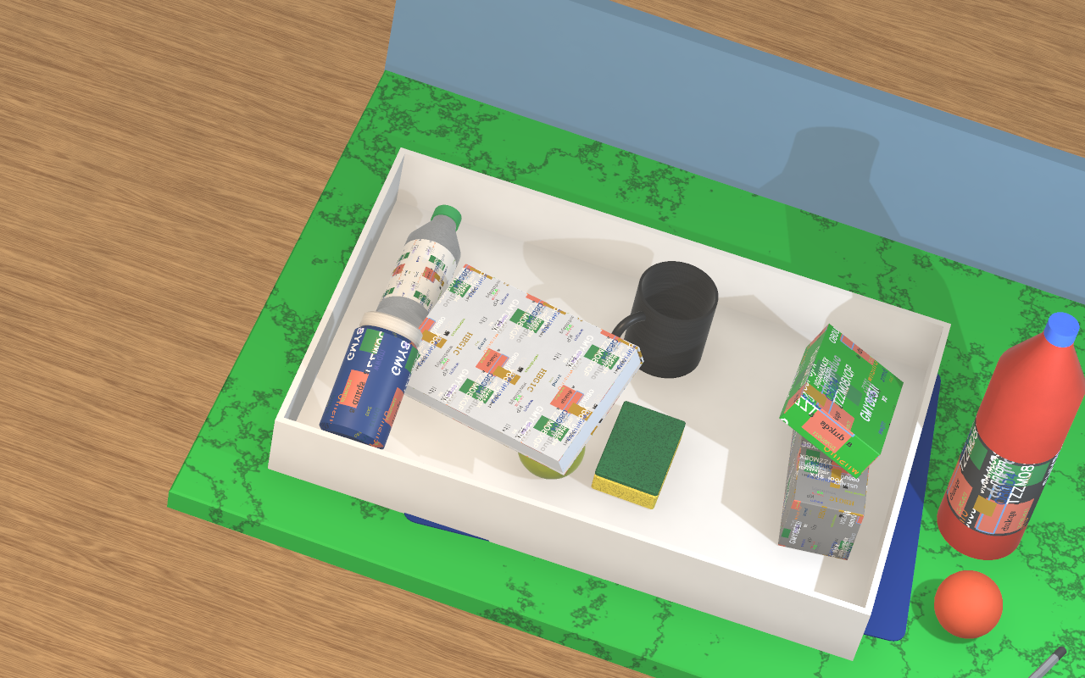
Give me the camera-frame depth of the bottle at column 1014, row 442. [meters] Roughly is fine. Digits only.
3.1
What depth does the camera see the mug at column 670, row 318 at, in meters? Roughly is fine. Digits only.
3.3
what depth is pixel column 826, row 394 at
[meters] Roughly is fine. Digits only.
3.2
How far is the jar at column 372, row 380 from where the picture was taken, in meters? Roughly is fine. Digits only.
3.2
